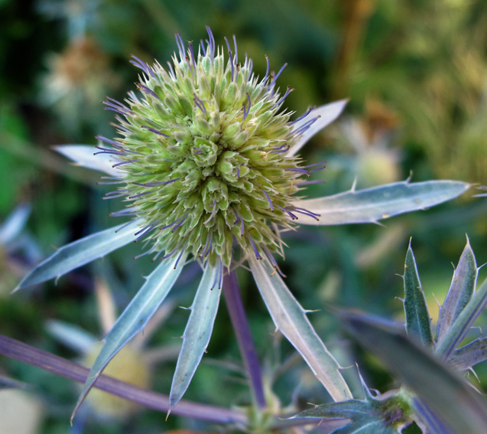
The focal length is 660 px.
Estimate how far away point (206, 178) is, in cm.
5.3
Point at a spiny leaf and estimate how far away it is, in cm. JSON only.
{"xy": [380, 202], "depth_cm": 5.4}
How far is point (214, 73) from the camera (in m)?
0.054
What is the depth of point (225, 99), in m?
0.053
